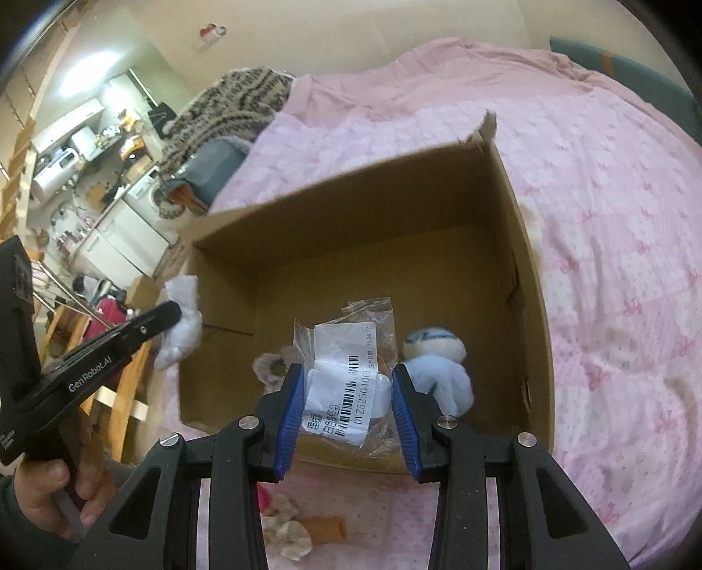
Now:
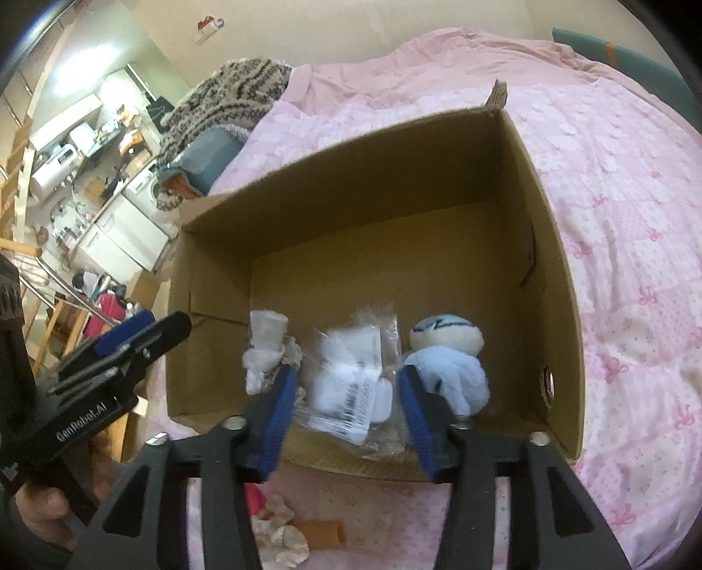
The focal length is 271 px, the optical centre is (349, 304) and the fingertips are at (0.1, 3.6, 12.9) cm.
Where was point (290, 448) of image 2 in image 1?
[299, 447]
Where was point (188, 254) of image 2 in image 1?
[197, 268]
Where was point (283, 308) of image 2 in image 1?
[288, 320]
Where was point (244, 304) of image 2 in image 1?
[250, 315]
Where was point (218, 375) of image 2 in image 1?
[228, 383]
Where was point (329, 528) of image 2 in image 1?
[331, 524]
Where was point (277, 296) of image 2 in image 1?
[282, 309]
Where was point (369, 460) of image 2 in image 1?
[366, 457]
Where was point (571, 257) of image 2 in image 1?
[557, 272]
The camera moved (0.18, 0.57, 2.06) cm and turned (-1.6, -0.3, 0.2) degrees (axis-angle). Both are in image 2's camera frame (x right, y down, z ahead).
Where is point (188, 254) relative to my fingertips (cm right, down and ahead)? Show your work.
In image 1: (197, 268)
Lens distortion: too large to triangulate
Depth ≈ 22.4 cm
Right of the camera ≈ -15.4 cm
Down from the camera ≈ -4.8 cm
From the fingertips = (right, down, depth) - fingertips = (-15.4, -4.8, 22.4) - (0.1, 3.6, 12.9) = (-15.5, -8.4, 9.5) cm
Would closing now pinch that exact spot? no
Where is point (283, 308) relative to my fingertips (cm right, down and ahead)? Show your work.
In image 1: (288, 320)
Lens distortion: small
With the camera's turn undone = (288, 320) rotated by (1.6, 0.3, -0.2) degrees = (290, 313)
Parallax in x = 290 - 283 = 7 px, too small to triangulate
Depth ≈ 26.9 cm
Right of the camera ≈ -6.7 cm
Down from the camera ≈ 0.5 cm
From the fingertips = (right, down, depth) - fingertips = (-6.7, 0.5, 26.9) - (0.1, 3.6, 12.9) = (-6.8, -3.1, 14.0) cm
Would closing now pinch that exact spot? no
